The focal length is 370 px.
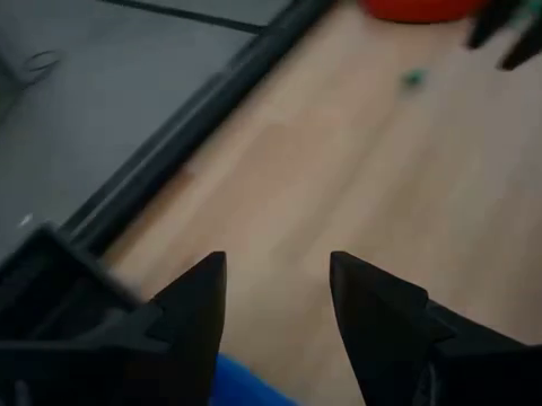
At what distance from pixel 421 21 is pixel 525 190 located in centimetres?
20.3

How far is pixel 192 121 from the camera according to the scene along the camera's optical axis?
12.44 inches

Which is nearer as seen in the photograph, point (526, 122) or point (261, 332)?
point (261, 332)

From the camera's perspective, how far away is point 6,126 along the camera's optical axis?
194.3 cm

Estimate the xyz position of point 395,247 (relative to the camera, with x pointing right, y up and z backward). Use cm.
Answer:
(7.8, -2.8, -23.4)

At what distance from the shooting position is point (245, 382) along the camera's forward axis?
15.2 cm

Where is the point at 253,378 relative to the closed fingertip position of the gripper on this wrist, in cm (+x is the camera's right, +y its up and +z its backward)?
(-1.2, -5.5, -4.4)

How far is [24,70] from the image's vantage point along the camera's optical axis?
2.26 meters

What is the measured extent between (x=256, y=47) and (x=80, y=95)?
196.4 centimetres

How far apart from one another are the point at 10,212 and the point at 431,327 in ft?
6.25

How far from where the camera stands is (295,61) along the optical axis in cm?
36.3

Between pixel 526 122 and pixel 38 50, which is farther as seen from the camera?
pixel 38 50

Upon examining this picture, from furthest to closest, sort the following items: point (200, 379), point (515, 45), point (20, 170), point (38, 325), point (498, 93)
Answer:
point (20, 170)
point (498, 93)
point (38, 325)
point (515, 45)
point (200, 379)

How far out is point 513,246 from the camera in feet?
0.72

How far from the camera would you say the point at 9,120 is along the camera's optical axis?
1.97 metres

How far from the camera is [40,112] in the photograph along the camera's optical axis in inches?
76.83

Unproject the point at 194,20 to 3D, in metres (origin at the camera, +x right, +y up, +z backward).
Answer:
(-0.457, 1.087, -2.158)

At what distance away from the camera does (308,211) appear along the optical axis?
262 millimetres

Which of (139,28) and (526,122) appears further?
(139,28)

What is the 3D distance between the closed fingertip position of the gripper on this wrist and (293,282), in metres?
0.13

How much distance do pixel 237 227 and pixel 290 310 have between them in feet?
0.24

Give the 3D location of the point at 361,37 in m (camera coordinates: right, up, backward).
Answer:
(0.088, 0.162, -0.363)

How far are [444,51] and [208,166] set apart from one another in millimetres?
230

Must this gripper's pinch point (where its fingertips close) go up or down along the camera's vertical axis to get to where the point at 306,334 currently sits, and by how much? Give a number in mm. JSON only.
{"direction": "down", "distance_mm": 57}

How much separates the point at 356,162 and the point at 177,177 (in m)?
0.14

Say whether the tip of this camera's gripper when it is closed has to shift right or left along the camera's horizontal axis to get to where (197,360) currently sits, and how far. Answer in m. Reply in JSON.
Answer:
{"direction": "left", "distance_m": 0.018}

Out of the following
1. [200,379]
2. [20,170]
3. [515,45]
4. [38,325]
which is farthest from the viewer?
[20,170]
